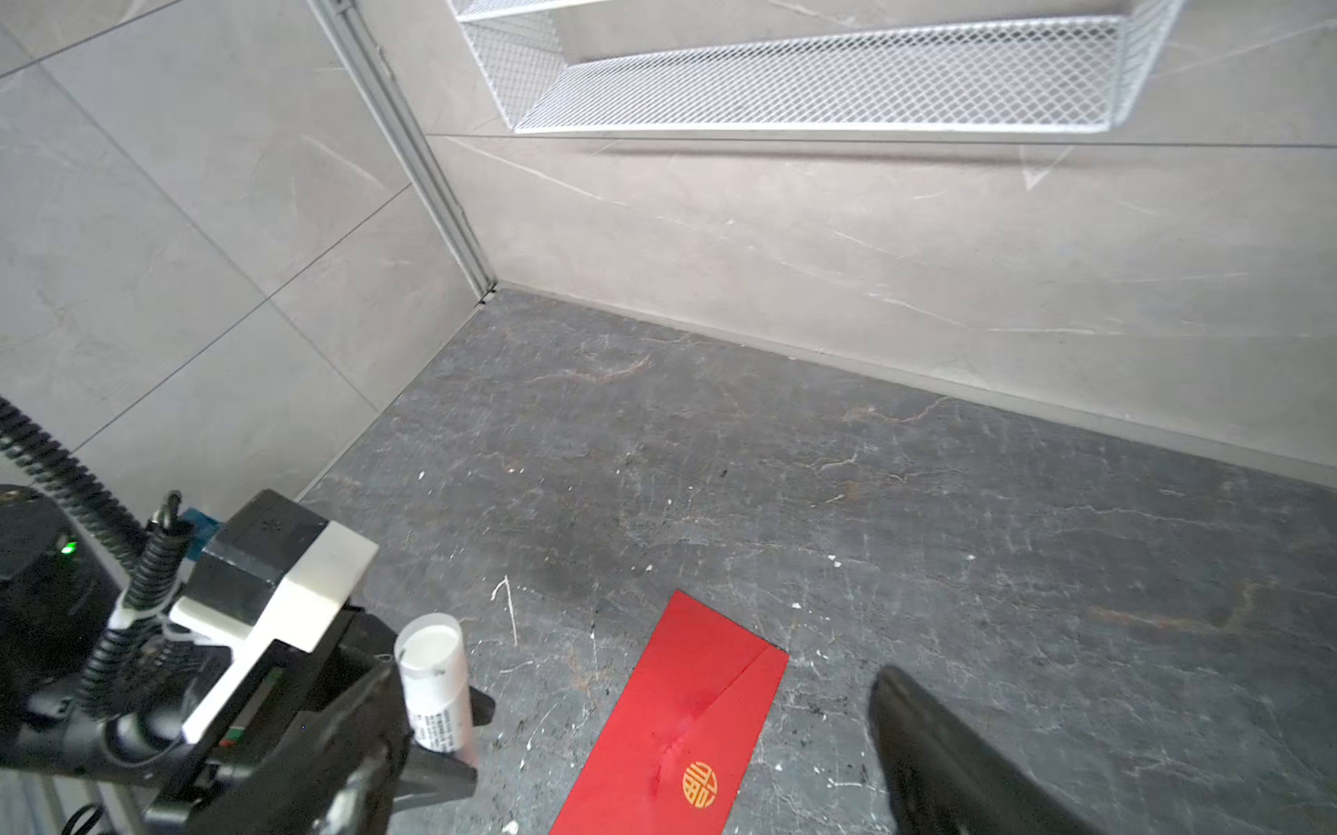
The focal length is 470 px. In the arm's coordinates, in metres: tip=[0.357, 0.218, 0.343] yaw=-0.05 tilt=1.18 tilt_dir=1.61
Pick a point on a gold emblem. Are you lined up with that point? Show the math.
Gold emblem: at (698, 778)
Spot straight below the gripper: (730, 798)
Error right in the image ~ -0.022 m
Error up in the image ~ 0.012 m
Image right, in the arm's axes = (cos(yaw), sin(yaw)) = (cos(-0.05), sin(-0.05)) = (0.999, -0.050)
Image up, in the arm's axes = (-sin(yaw), cos(yaw)) = (0.050, 0.999)
Move = error right * image right + error up * image up = -0.022 * (0.999, -0.050) + 0.012 * (0.050, 0.999) = (-0.021, 0.013) m
New position = tip + move = (0.357, 0.218) + (-0.021, 0.013) = (0.336, 0.231) m
Length of the move = sqrt((-0.021)**2 + 0.013**2) = 0.025 m
Lined up (within 0.02 m)? 0.025 >= 0.02, so no
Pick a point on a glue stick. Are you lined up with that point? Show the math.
Glue stick: at (429, 645)
Spot straight below the gripper: (730, 798)
Error right in the image ~ -0.103 m
Error up in the image ~ 0.036 m
Image right, in the arm's axes = (cos(yaw), sin(yaw)) = (cos(-0.05), sin(-0.05)) = (0.999, -0.050)
Image up, in the arm's axes = (-sin(yaw), cos(yaw)) = (0.050, 0.999)
Move = error right * image right + error up * image up = -0.103 * (0.999, -0.050) + 0.036 * (0.050, 0.999) = (-0.101, 0.041) m
New position = tip + move = (0.357, 0.218) + (-0.101, 0.041) = (0.256, 0.259) m
Length of the move = sqrt((-0.101)**2 + 0.041**2) = 0.109 m
Lined up (within 0.02 m)? 0.109 >= 0.02, so no
